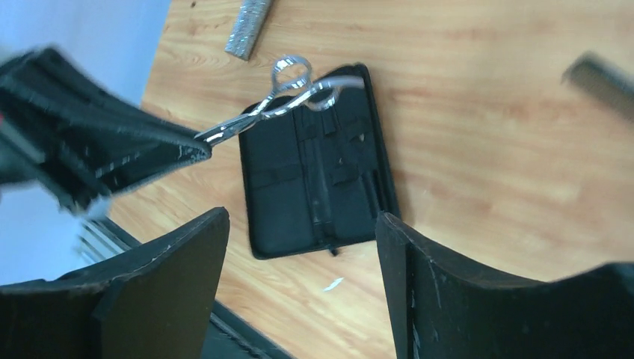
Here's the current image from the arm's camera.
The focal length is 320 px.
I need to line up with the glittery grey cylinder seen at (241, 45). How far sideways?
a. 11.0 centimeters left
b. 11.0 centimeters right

a

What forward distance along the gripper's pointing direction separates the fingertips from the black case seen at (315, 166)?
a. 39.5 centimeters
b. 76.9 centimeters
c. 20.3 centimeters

c

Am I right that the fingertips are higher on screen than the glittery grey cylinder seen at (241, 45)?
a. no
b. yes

a

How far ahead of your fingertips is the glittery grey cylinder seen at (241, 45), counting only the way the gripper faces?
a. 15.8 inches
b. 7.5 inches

a

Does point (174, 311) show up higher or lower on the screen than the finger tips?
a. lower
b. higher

a

